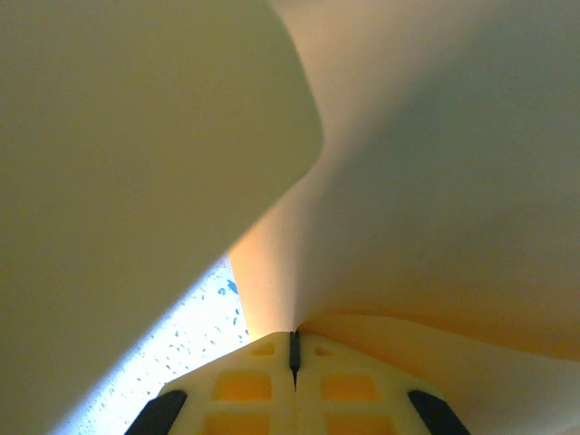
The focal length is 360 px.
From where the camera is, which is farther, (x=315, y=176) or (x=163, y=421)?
(x=315, y=176)

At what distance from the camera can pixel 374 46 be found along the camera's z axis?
0.064 m

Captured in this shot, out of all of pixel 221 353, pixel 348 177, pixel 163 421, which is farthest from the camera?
pixel 221 353

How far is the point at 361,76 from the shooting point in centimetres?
6.7

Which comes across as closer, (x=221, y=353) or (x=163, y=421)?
(x=163, y=421)

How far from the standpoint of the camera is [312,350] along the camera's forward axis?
0.260 ft

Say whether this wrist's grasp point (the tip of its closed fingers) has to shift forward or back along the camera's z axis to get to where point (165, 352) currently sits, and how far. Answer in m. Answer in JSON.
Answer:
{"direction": "forward", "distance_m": 0.048}

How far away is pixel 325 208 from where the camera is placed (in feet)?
0.263

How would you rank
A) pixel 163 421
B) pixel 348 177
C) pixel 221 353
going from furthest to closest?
pixel 221 353, pixel 348 177, pixel 163 421

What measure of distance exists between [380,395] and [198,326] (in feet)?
0.251

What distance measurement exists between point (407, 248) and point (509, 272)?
18mm

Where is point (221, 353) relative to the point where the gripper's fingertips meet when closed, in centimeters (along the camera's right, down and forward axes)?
(-2.5, 1.0, 2.6)

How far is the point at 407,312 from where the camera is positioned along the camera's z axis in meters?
0.076

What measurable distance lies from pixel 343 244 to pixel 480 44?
1.78 inches

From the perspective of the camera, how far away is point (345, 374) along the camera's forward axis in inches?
2.76

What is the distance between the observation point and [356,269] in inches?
3.15

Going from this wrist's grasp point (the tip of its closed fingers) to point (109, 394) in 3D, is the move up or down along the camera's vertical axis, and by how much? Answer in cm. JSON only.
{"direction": "down", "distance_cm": 5.9}

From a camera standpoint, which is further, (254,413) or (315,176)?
(315,176)

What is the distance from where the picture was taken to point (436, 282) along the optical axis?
71 millimetres

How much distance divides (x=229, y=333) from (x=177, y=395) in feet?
0.171

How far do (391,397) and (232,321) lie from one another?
6.1 cm

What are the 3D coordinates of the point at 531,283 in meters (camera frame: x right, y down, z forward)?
(0.042, 0.011, 0.061)

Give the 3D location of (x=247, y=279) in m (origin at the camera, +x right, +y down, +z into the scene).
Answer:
(-0.012, 0.017, 0.101)

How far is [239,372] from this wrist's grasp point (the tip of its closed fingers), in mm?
26

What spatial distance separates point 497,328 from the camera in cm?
6.6

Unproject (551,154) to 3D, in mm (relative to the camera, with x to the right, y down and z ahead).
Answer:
(40, -10, 54)

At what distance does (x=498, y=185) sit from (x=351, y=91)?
0.104ft
